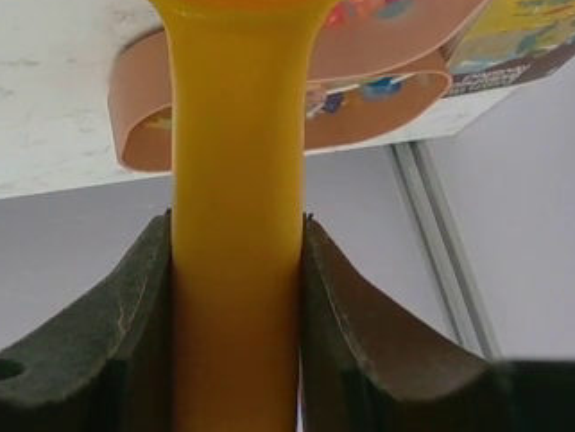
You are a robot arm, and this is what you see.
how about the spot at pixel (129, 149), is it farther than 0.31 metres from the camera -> yes
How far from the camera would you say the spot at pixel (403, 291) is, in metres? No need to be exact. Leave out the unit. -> 0.68
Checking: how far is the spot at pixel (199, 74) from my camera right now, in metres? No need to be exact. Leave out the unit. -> 0.10
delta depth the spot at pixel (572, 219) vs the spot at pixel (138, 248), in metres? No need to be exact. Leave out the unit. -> 0.45
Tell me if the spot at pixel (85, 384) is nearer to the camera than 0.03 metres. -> no
